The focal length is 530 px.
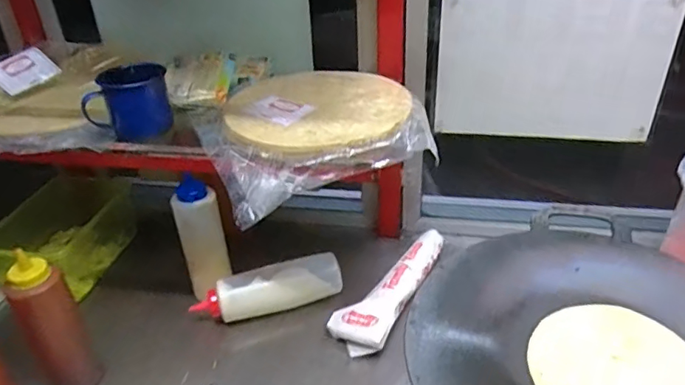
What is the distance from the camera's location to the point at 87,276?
857 millimetres

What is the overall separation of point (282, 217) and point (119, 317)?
31.2 centimetres

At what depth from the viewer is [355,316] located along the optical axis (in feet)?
2.349

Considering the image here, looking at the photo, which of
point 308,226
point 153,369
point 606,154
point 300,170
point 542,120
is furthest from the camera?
point 308,226

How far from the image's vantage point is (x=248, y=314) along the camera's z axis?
755mm

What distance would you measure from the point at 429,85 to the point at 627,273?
1.208 feet

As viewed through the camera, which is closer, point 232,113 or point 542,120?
point 232,113

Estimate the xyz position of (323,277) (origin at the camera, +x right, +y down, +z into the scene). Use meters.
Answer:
(-0.028, 0.126, 0.785)

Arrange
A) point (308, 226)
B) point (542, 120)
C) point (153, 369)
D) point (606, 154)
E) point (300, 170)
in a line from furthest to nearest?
point (308, 226)
point (606, 154)
point (542, 120)
point (153, 369)
point (300, 170)

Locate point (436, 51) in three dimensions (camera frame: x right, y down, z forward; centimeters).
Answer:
(13.4, -20.0, 75.3)

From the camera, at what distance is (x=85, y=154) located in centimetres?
64.8

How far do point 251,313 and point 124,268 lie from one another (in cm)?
31.9

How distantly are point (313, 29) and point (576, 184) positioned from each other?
1.639 ft

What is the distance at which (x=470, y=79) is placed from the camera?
30.34 inches

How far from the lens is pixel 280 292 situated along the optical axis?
29.86 inches

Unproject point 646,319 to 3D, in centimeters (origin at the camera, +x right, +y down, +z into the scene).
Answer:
(30.1, 12.6, 52.4)

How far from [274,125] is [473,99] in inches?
13.38

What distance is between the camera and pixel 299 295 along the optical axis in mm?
775

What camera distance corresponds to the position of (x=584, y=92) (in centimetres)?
73.6

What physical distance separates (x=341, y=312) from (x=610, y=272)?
1.111ft

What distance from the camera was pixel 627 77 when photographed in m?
0.714

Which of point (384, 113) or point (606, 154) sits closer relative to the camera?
point (384, 113)

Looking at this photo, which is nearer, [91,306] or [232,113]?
[232,113]
